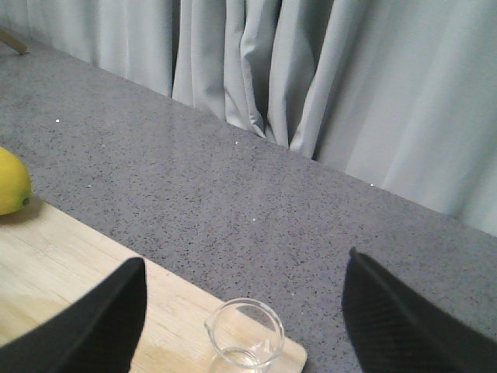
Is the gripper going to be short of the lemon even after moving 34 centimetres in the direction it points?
no
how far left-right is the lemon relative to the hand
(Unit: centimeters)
21.4 centimetres left
